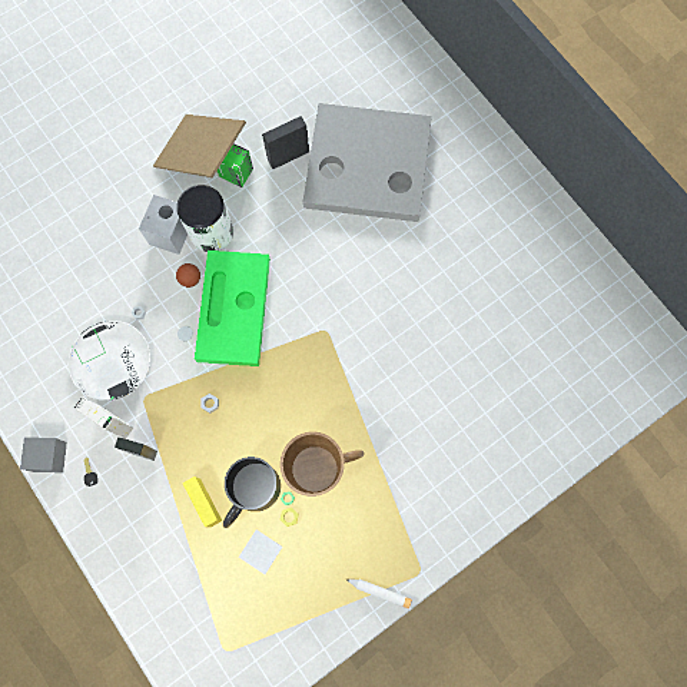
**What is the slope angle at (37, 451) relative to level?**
0°.

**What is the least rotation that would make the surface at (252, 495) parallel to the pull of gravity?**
90°.

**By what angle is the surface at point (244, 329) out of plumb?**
90°.

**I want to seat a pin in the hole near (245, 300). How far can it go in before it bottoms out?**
1.1 cm.

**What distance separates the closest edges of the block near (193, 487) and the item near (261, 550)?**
5.1 cm.

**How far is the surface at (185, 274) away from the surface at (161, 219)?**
9.4 cm.

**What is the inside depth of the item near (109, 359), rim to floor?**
1.4 cm.

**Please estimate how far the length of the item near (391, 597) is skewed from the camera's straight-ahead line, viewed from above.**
68°.

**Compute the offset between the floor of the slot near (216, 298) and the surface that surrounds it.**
1.5 cm.

